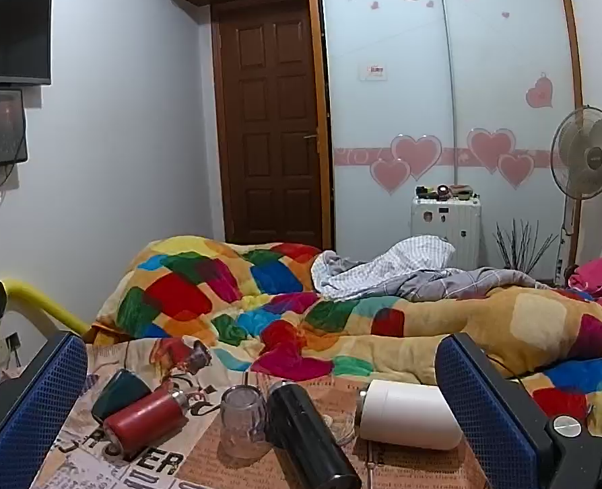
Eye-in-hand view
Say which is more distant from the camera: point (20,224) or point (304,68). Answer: point (304,68)
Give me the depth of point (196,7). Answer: approximately 2.84 m
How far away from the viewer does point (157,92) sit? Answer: approximately 2.41 m
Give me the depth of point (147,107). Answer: approximately 2.32 m
